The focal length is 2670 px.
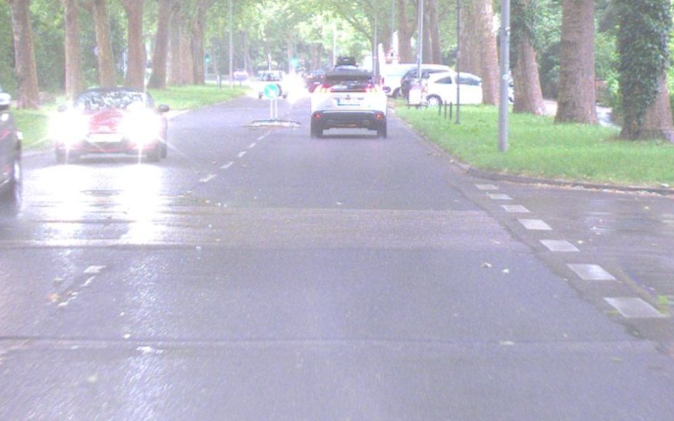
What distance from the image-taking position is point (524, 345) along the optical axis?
14.7 meters

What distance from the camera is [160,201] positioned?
2823cm

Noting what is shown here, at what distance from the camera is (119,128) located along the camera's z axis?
44351 millimetres

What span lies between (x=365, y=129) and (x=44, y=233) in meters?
38.4

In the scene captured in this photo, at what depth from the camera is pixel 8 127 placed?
24153 millimetres

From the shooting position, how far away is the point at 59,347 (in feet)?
46.6

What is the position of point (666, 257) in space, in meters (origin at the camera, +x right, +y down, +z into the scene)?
(2.64, 0.38, 21.38)

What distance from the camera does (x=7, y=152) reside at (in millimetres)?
24441

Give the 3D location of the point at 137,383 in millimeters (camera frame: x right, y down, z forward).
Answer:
(-941, 813, 12697)

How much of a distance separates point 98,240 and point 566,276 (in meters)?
4.51

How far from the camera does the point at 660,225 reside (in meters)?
24.3

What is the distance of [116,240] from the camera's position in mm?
22183

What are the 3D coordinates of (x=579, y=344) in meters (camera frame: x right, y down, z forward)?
(1.35, 0.74, 14.88)

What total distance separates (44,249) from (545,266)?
13.1ft

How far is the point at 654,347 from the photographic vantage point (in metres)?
14.3

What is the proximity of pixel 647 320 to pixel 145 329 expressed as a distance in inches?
120
